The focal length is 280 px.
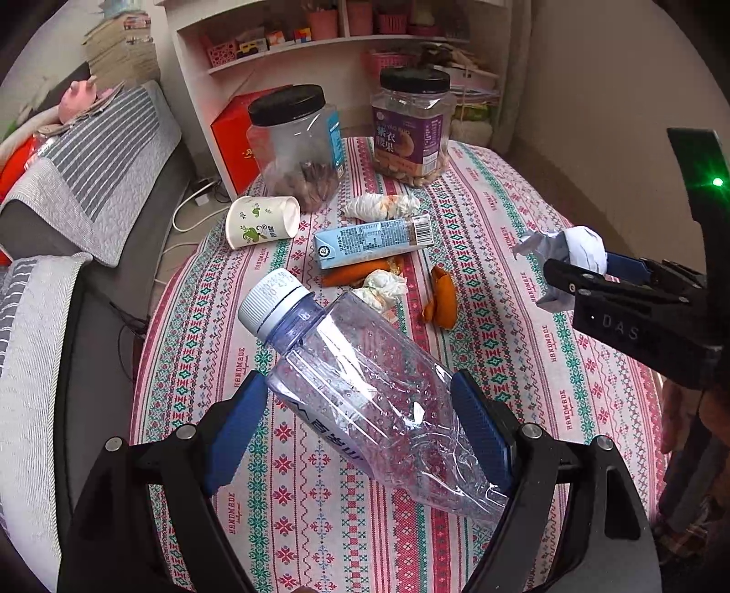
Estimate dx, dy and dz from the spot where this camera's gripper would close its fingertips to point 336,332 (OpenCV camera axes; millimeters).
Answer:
(-9, -22, -15)

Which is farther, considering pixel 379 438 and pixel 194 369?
pixel 194 369

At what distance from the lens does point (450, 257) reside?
1.014 ft

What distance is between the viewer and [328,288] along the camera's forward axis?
293 millimetres

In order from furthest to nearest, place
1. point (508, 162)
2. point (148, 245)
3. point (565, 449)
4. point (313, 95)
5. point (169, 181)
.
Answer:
point (508, 162)
point (169, 181)
point (148, 245)
point (313, 95)
point (565, 449)

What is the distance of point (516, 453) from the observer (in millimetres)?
64

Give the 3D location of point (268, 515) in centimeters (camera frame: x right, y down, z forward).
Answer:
(-7.6, 17.9, 17.6)

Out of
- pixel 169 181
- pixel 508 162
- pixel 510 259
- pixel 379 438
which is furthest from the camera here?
pixel 508 162

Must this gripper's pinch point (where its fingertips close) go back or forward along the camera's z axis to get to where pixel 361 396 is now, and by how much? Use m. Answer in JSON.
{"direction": "back", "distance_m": 0.021}

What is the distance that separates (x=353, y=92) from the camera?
0.954 meters

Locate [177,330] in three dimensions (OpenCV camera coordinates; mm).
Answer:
(-214, 33, 281)

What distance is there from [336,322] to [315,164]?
278mm

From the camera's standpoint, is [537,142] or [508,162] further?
[508,162]

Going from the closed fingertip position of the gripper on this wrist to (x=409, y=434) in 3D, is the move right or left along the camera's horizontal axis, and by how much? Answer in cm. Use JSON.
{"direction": "right", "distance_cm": 2.2}

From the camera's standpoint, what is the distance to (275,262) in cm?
32.7

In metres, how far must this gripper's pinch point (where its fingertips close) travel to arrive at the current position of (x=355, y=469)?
0.121

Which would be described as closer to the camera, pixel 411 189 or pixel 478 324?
pixel 478 324

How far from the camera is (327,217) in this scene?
1.179 ft

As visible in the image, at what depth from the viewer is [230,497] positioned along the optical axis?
0.184 meters

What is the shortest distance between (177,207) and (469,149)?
0.926 m

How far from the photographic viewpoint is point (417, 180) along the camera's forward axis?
0.371 metres

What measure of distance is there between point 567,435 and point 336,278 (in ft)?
0.920

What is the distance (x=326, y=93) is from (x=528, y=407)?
1.245 meters

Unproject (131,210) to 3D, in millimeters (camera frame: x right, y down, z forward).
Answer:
(-582, -235, 512)

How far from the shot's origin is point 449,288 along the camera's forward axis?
0.849 feet

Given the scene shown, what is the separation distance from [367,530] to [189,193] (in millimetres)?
1138

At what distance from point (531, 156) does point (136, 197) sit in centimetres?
129.4
